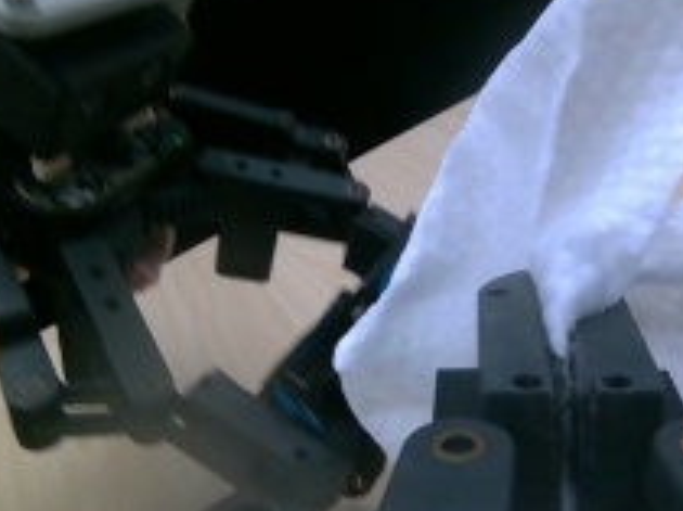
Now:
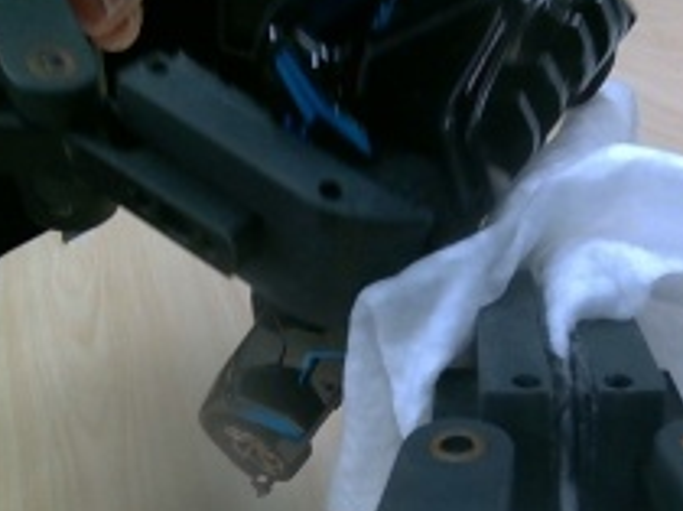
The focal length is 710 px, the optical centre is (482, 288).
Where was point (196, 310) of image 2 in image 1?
hidden
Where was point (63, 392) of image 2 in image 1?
[64, 488]
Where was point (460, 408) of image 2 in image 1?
on the gripper
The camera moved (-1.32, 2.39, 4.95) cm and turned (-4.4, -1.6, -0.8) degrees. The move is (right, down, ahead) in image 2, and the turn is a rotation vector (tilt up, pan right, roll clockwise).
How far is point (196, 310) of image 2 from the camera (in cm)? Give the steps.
In image 1: hidden, so can't triangulate
Depth by eye ~ 33.7 cm
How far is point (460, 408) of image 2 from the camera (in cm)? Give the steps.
In image 1: it moves with the camera, so can't triangulate
Depth by eye ~ 8.1 cm
